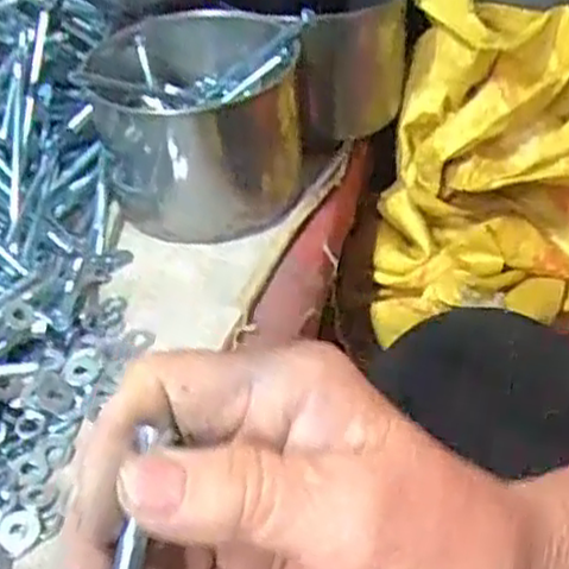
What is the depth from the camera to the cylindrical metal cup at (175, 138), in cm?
55.2
